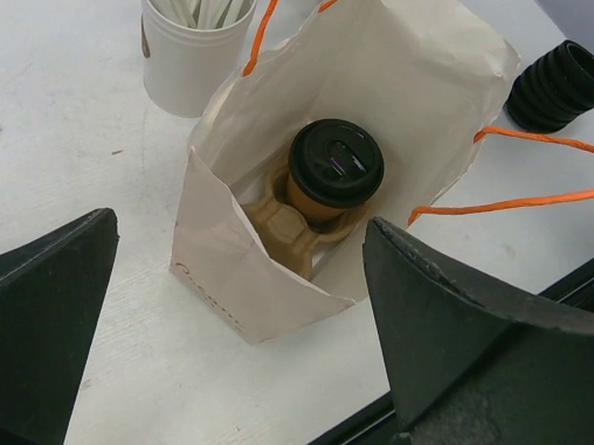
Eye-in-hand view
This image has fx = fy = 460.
(1) Does the paper bag at <400, 62> need to be pushed right or left to be horizontally centred in the photo?
Solution: left
(2) Image-space vertical direction needed to move the black lid at <335, 155> onto the paper bag at <400, 62>: up or down?
Solution: up
(3) Based on the image, is the black lid at <335, 155> less than 20 cm across? Return a boolean.
Solution: true
